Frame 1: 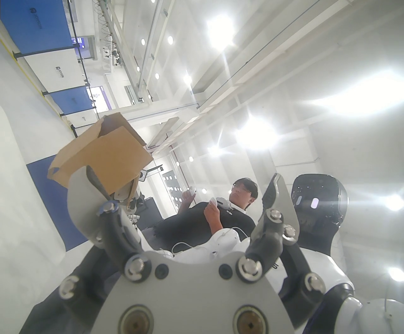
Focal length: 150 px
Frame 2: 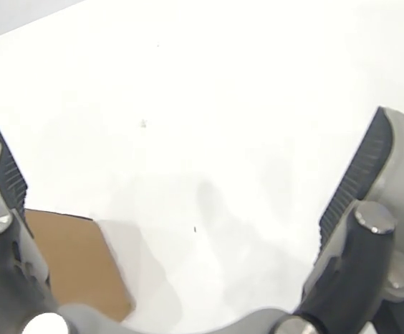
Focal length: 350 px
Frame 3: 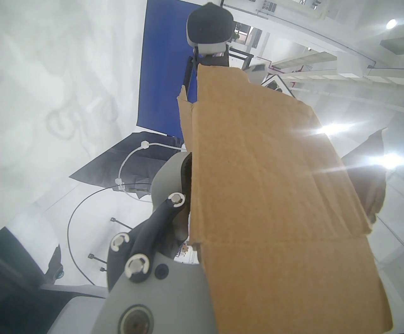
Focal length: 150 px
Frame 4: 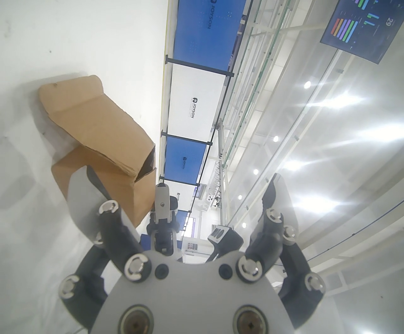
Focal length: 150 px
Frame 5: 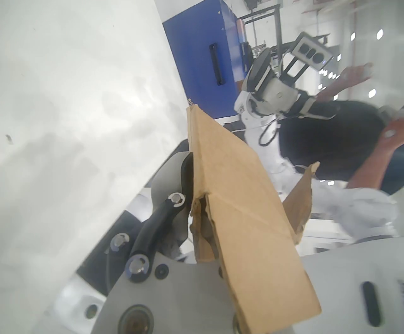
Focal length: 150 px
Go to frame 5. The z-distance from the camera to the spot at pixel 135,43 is 0.4 metres.
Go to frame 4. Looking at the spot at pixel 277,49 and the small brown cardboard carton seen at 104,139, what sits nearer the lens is the small brown cardboard carton seen at 104,139.
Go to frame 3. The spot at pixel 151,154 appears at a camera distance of 0.9 metres.
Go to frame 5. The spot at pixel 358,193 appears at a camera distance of 0.4 metres.
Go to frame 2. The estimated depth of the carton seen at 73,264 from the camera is 0.2 metres.
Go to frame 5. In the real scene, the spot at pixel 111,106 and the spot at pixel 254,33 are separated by 5.4 metres, point to point.
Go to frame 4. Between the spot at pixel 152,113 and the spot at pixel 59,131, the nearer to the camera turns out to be the spot at pixel 59,131.
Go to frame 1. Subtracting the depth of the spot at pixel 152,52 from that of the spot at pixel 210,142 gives 2.0 metres.
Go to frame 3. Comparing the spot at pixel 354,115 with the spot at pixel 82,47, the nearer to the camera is the spot at pixel 82,47.
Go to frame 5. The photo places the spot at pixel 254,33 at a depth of 4.0 metres.
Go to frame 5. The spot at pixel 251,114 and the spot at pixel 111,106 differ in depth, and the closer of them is the spot at pixel 111,106.
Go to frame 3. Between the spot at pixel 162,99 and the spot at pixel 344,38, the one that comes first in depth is the spot at pixel 162,99.
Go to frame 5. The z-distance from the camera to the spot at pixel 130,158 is 0.3 metres.
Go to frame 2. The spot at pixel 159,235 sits 0.3 metres from the camera.
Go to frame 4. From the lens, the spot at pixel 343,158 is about 3.7 metres away.
